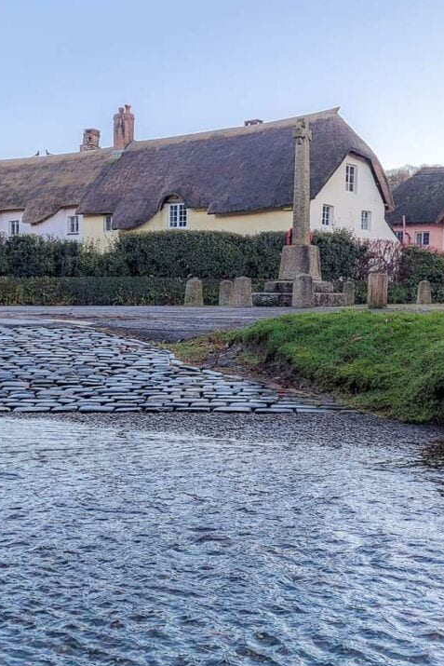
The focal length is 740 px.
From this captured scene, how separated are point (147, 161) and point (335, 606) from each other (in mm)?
40765

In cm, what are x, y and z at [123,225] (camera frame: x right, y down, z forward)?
(-522, -567, 3879)

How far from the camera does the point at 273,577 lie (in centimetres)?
271

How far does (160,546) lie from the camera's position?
2.97 metres

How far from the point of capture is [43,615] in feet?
7.78

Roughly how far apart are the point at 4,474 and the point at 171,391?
3.02 metres

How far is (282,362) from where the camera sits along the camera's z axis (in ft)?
26.9

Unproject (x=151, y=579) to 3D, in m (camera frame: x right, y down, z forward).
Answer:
(-0.25, 0.87, 2.65)

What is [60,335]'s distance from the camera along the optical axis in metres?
11.3

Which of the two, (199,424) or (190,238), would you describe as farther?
(190,238)

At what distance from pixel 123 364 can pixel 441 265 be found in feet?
84.7

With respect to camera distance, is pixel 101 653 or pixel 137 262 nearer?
pixel 101 653

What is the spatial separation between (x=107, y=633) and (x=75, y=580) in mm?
388

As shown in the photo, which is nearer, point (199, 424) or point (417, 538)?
point (417, 538)

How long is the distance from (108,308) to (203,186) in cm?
1966

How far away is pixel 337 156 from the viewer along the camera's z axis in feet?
117

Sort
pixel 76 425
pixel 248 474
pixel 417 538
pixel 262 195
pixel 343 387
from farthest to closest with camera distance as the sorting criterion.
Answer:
pixel 262 195 → pixel 343 387 → pixel 76 425 → pixel 248 474 → pixel 417 538

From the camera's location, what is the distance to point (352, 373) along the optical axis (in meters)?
6.90

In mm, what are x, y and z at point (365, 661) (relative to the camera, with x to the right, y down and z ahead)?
(406, 934, 2181)

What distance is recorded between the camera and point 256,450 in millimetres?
4725

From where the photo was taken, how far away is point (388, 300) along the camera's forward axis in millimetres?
28641

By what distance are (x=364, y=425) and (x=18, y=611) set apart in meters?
3.69

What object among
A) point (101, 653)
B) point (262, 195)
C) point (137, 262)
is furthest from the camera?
point (262, 195)
